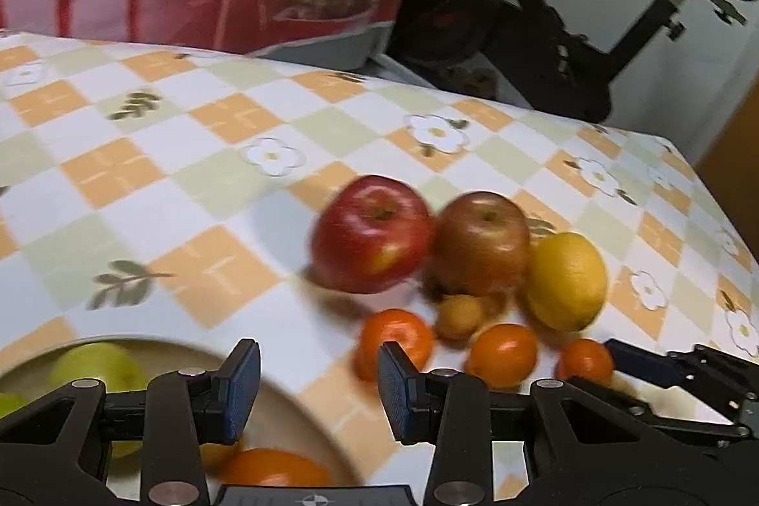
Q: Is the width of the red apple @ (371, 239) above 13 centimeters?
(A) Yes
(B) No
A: B
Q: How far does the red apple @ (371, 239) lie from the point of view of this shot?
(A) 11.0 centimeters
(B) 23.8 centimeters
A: B
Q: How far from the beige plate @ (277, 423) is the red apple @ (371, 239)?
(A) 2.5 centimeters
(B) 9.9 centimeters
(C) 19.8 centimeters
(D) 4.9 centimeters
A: B
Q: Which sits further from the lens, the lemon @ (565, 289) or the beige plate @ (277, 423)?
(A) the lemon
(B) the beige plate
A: A
